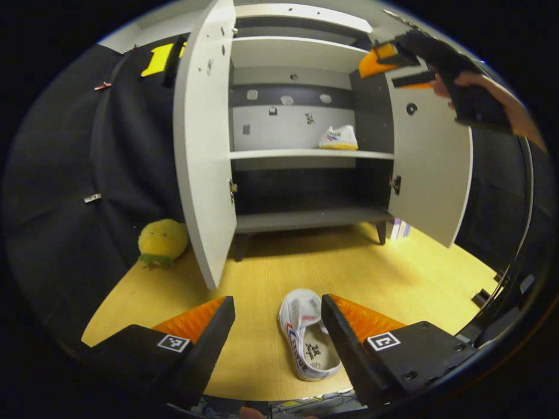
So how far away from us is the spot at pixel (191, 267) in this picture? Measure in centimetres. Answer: 48.7cm.
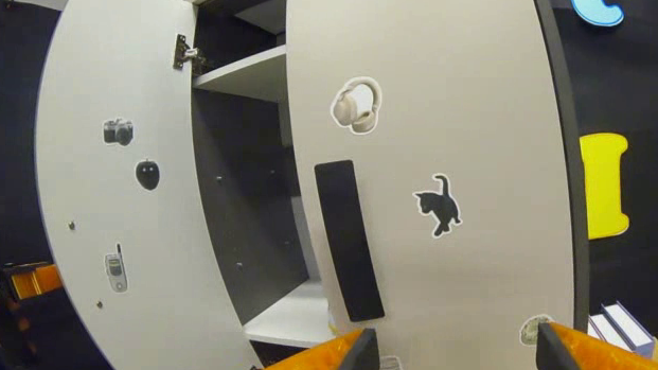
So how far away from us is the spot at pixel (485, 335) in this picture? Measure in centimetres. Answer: 31.1cm.
